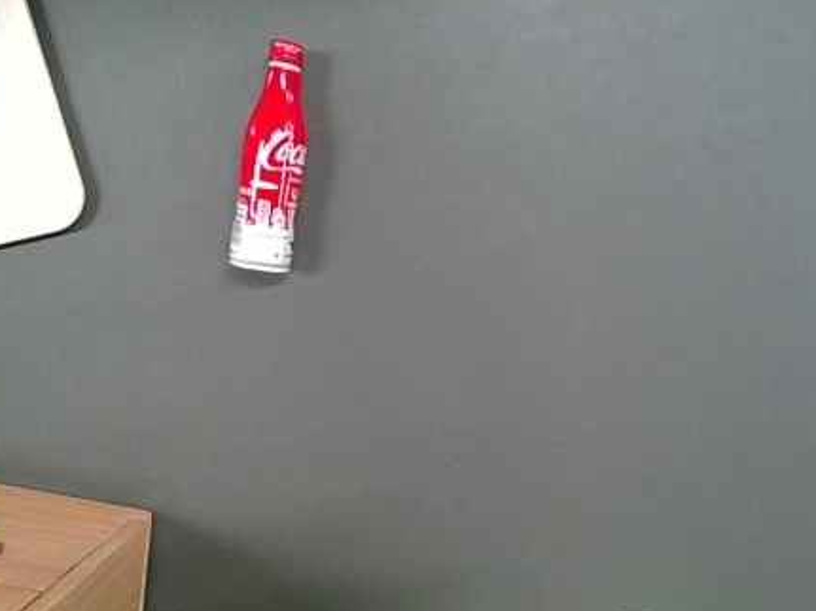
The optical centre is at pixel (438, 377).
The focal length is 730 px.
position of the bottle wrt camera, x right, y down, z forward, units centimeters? -13.3, -19.8, 59.3
